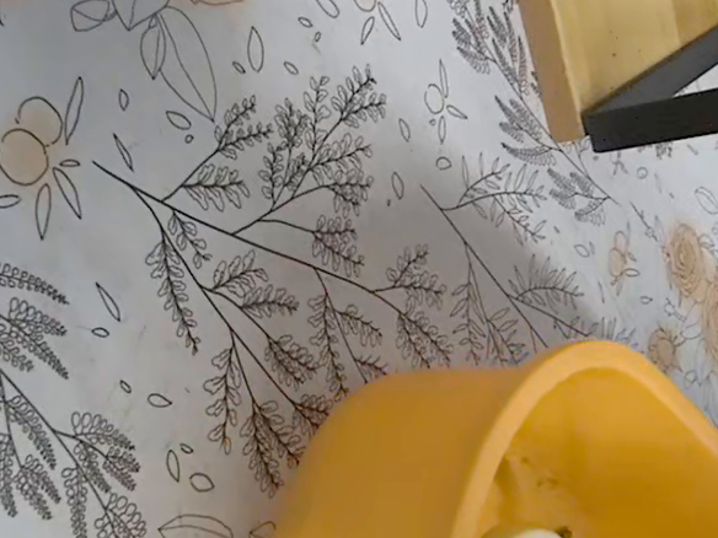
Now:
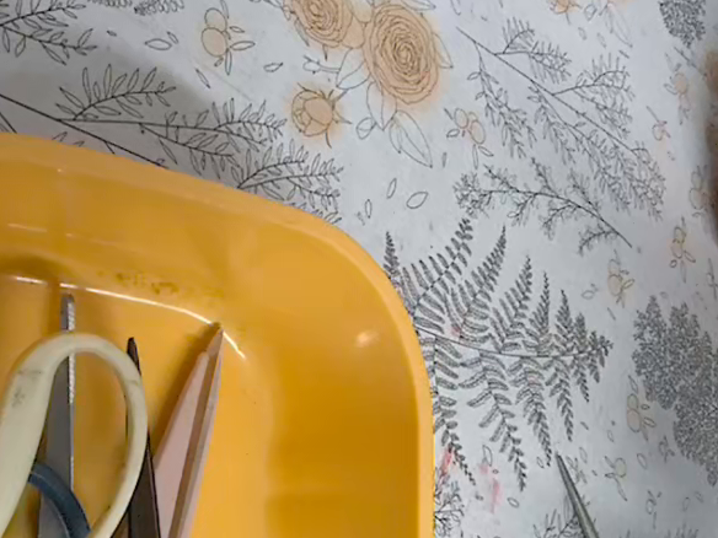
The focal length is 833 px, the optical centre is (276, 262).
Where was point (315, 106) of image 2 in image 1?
[663, 346]
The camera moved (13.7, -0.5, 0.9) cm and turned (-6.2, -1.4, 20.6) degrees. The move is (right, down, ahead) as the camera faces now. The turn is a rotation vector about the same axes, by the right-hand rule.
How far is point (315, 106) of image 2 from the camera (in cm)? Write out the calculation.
In image 1: (663, 346)
Lens distortion: small, but non-square pixels can throw off triangulation
Depth by eye ~ 30.6 cm
